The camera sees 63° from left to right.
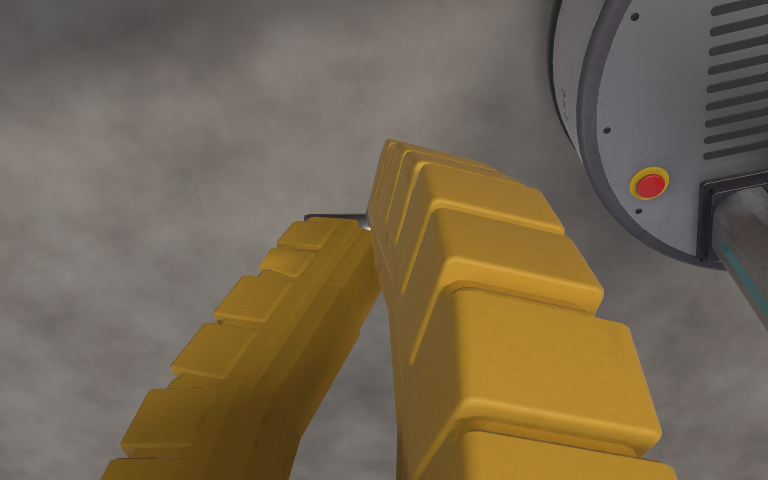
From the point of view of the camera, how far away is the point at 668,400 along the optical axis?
55.23 inches

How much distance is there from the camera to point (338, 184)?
3.504 feet

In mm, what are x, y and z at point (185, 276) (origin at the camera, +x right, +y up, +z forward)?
(-382, -70, 1198)

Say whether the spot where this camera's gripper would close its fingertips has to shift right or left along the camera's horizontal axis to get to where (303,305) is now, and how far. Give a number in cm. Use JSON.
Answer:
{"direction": "left", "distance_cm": 1.8}

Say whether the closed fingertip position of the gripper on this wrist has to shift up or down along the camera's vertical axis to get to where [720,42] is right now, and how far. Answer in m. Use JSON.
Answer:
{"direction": "up", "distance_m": 0.209}

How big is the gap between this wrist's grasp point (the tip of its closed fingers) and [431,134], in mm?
887

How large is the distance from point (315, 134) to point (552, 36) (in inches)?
15.55

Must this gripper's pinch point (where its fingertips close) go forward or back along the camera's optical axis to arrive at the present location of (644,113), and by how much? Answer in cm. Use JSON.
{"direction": "forward", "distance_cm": 57.3}

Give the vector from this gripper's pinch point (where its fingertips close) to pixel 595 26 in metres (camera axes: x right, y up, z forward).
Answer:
(0.224, 0.226, 0.524)

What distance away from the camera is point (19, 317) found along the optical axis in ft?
4.166

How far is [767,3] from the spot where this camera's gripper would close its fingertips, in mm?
676

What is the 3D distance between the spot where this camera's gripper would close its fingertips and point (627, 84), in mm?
637

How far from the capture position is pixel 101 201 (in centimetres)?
109.5

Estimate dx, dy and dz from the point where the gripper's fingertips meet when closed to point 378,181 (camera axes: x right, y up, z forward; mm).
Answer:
(-3, 10, -19)

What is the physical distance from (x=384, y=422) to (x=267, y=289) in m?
1.405

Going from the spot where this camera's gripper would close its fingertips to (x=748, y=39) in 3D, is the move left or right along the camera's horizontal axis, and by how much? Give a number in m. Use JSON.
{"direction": "right", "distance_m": 0.384}

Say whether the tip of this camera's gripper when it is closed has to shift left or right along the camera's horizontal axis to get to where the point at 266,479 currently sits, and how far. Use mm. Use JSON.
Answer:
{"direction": "left", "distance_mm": 21}

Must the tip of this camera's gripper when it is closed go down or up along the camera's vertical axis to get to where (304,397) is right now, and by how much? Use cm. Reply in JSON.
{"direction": "down", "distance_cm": 3.0}

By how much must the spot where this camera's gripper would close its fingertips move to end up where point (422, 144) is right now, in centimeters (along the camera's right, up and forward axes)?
(6.1, 15.5, 87.8)
